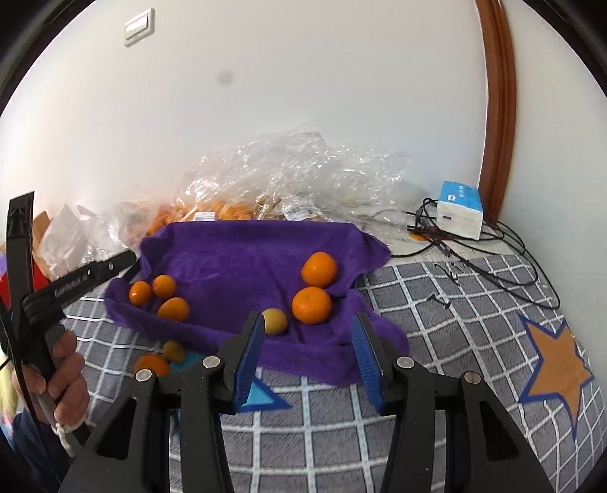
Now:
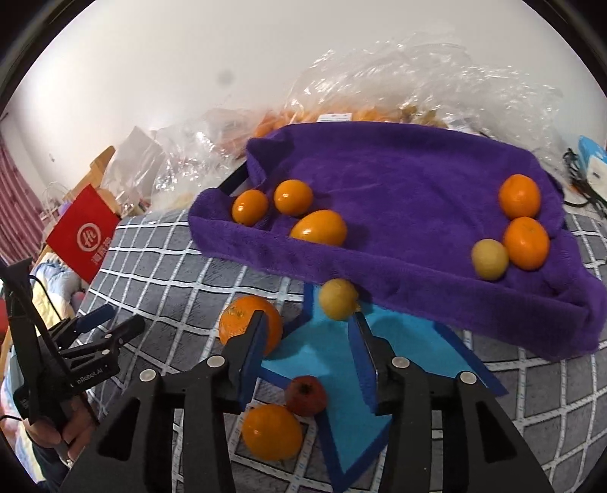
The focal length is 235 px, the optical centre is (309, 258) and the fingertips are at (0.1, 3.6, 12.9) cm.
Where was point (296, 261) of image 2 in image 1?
[160, 330]
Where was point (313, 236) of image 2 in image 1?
[168, 315]
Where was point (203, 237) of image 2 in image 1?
[114, 312]
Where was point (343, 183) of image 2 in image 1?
[199, 274]
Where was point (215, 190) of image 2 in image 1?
[120, 279]
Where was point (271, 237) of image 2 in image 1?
[145, 315]
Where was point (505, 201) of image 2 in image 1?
[303, 276]
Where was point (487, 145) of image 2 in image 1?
[312, 227]
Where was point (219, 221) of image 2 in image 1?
[121, 303]
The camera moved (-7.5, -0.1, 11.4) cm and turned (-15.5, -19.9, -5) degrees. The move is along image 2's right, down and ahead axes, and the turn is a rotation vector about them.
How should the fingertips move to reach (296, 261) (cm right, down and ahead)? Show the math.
In image 1: (160, 330)
Lens distortion: too large to triangulate
Depth by eye ≈ 15.1 cm
Right of the camera = (x − centre x) × depth ÷ focal length = (296 − 309) × 15.1 ÷ 235 = -0.8 cm
Down from the camera = (y − centre y) × depth ÷ focal length = (261 − 258) × 15.1 ÷ 235 = 0.2 cm
Offset = (right, down, depth) − fingertips = (-0.8, 0.2, 15.1) − (0.1, 3.6, 12.9) = (-0.9, -3.4, 2.2) cm
Is that point where the fingertips would close? no
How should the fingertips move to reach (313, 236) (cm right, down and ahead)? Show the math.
In image 1: (168, 315)
Lens distortion: too large to triangulate
Depth by eye ≈ 15.5 cm
Right of the camera = (x − centre x) × depth ÷ focal length = (313 − 309) × 15.5 ÷ 235 = 0.3 cm
Down from the camera = (y − centre y) × depth ÷ focal length = (236 − 258) × 15.5 ÷ 235 = -1.5 cm
Offset = (right, down, depth) − fingertips = (0.3, -1.5, 15.5) − (0.1, 3.6, 12.9) = (0.2, -5.1, 2.6) cm
Is that point where the fingertips would close? no
